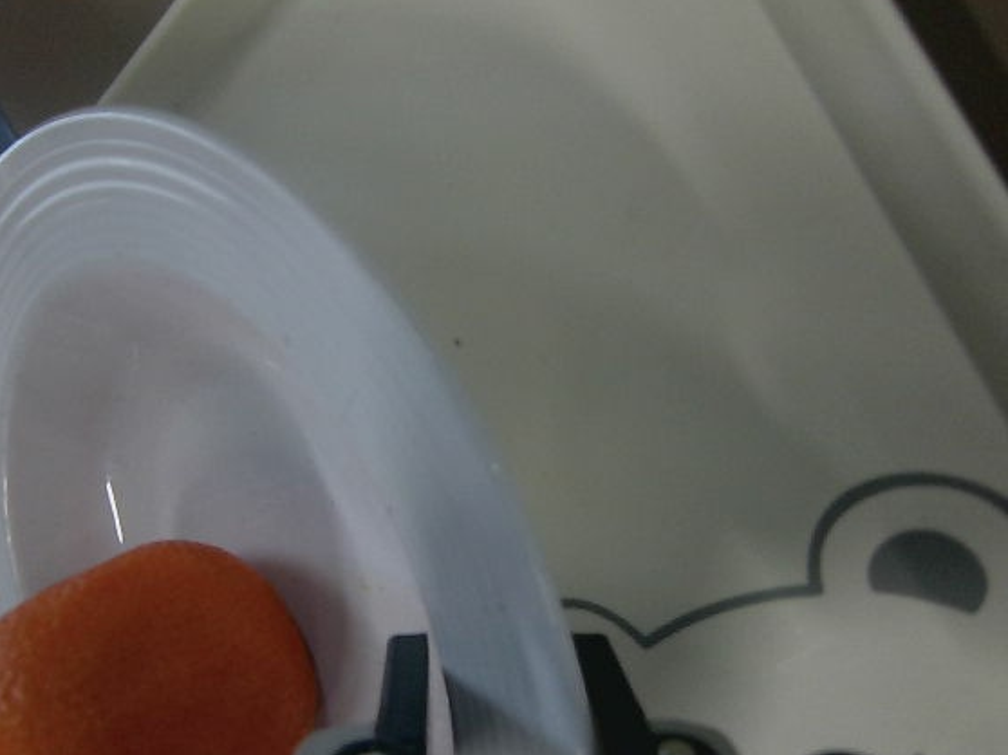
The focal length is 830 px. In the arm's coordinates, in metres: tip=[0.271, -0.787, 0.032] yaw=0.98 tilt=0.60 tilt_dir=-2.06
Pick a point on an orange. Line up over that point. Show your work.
Orange: pixel (159, 665)
Where the gripper would land: (497, 692)
Error right in the image: about -0.055 m
Error up in the image: about 0.005 m
Image right, in the arm's axes = (cos(yaw), sin(yaw)) = (cos(0.98), sin(0.98)) = (0.557, 0.830)
Image up, in the arm's axes = (-sin(yaw), cos(yaw)) = (-0.830, 0.557)
Move = error right * image right + error up * image up = -0.055 * (0.557, 0.830) + 0.005 * (-0.830, 0.557) = (-0.035, -0.043) m
New position = tip + move = (0.271, -0.787) + (-0.035, -0.043) = (0.236, -0.830) m
Distance to move = sqrt((-0.035)^2 + (-0.043)^2) = 0.055 m
Lined up before the move (within 0.02 m)? 0.055 >= 0.02, so no
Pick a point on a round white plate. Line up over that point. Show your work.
Round white plate: pixel (167, 362)
Where the gripper would land: (497, 692)
Error right in the image: about -0.080 m
Error up in the image: about 0.061 m
Image right, in the arm's axes = (cos(yaw), sin(yaw)) = (cos(0.98), sin(0.98)) = (0.557, 0.830)
Image up, in the arm's axes = (-sin(yaw), cos(yaw)) = (-0.830, 0.557)
Move = error right * image right + error up * image up = -0.080 * (0.557, 0.830) + 0.061 * (-0.830, 0.557) = (-0.095, -0.032) m
New position = tip + move = (0.271, -0.787) + (-0.095, -0.032) = (0.176, -0.819) m
Distance to move = sqrt((-0.095)^2 + (-0.032)^2) = 0.100 m
Lined up before the move (within 0.02 m)? 0.100 >= 0.02, so no
